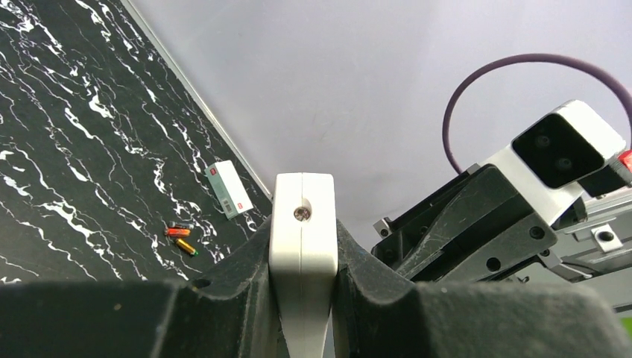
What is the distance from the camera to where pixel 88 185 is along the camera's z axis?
0.436m

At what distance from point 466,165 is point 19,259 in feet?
2.633

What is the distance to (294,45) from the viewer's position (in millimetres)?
700

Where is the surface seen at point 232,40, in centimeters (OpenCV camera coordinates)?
(-17.6, -31.8, 72.2)

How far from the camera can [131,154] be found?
519mm

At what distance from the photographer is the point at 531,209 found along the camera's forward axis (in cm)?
19.8

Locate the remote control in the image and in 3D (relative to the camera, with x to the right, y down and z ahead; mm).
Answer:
[302,197], at (-2, 5, 100)

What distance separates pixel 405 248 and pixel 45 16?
623 mm

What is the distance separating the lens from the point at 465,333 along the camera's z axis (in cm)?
3.1

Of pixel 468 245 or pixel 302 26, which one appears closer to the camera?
pixel 468 245

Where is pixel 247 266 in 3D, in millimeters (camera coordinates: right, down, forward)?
(-17, 23, 87)

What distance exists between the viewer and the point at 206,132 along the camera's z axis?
71.2 centimetres

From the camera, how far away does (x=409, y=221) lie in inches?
8.95

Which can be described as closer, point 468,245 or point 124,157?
point 468,245

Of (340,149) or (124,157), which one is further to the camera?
(340,149)

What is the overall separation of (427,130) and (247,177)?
0.432 m

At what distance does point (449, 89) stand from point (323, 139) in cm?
29.9

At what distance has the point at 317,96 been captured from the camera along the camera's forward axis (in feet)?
2.431
